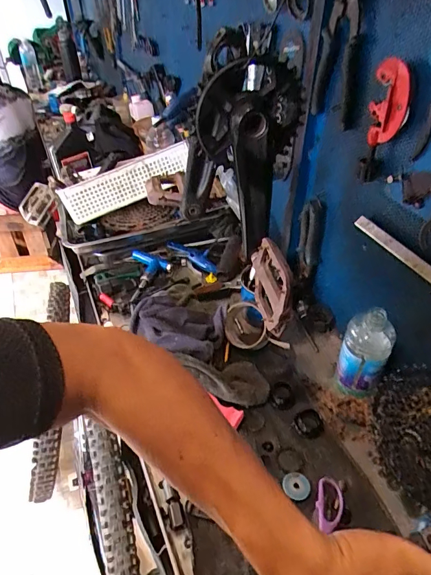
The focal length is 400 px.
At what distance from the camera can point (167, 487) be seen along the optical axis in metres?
0.556

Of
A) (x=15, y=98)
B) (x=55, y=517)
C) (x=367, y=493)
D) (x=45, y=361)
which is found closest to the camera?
(x=45, y=361)

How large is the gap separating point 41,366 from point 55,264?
2189 mm

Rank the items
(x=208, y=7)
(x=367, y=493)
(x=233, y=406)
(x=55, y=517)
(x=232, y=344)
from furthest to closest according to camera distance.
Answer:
1. (x=55, y=517)
2. (x=208, y=7)
3. (x=232, y=344)
4. (x=233, y=406)
5. (x=367, y=493)

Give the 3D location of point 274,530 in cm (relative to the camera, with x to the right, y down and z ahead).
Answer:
(4.4, 18.2, 29.6)

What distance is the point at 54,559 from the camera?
1.259 metres

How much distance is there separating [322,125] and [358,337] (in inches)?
13.87

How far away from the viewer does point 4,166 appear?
1.893 metres

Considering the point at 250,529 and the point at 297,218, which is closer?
the point at 250,529

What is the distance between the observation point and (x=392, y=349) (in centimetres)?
59.6

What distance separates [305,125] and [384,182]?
0.207 m

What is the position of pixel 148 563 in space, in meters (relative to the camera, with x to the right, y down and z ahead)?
(-0.206, 0.846, 1.217)

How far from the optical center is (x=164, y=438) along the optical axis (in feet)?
1.000

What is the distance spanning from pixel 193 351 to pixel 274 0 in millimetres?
588

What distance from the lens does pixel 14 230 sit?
7.061ft

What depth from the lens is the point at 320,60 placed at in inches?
23.74

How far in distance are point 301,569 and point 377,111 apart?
0.505 m

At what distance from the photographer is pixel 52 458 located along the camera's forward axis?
1.036m

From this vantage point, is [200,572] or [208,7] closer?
[200,572]

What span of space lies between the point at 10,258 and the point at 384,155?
91.15 inches

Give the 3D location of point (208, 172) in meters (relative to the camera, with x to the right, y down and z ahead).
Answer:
(-0.008, -0.138, 0.477)

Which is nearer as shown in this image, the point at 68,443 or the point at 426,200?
the point at 426,200

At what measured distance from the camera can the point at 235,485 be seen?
30.2 centimetres
